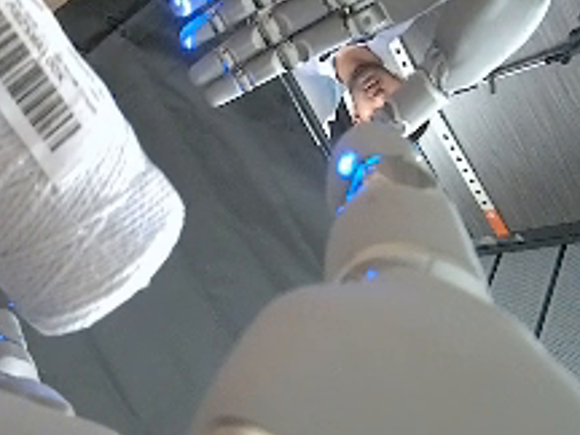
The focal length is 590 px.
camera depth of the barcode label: 0.4 ft
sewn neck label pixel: not in view
